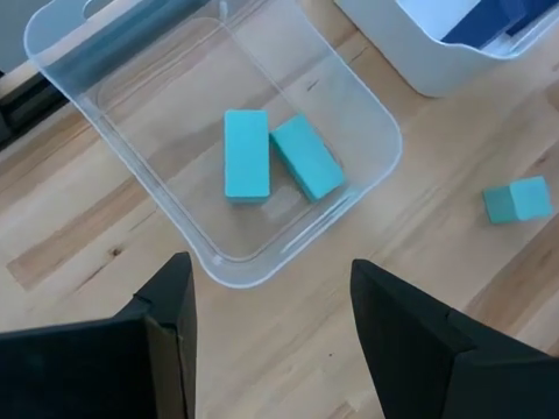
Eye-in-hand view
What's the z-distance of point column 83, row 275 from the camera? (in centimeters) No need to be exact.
Roughly 27 cm from the viewpoint.
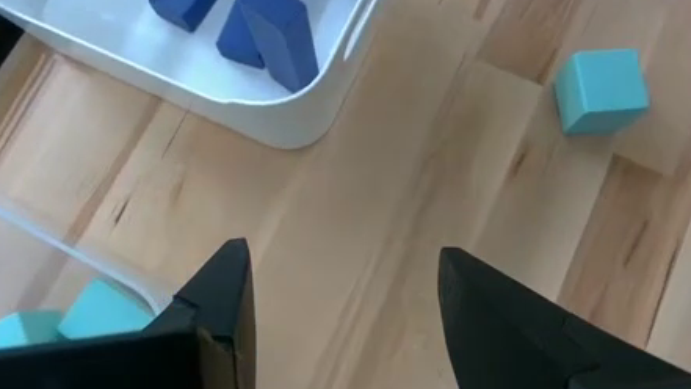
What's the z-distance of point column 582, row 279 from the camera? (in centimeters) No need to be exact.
Roughly 24 cm from the viewpoint.
